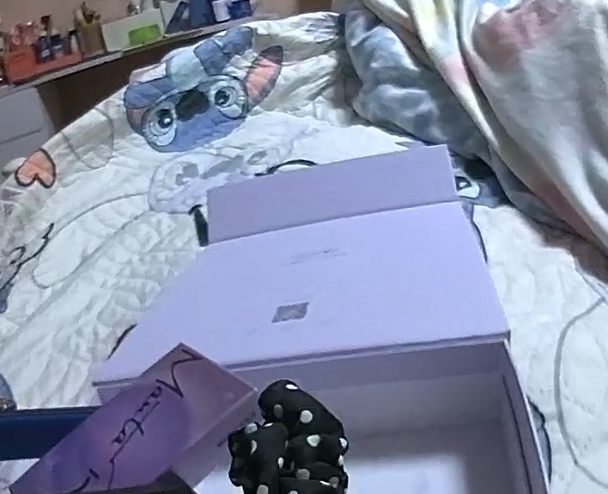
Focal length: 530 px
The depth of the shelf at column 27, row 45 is 151.6 cm.
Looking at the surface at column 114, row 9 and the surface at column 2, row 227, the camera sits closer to the surface at column 2, row 227.
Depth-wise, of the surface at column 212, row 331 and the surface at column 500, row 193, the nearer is the surface at column 212, row 331.
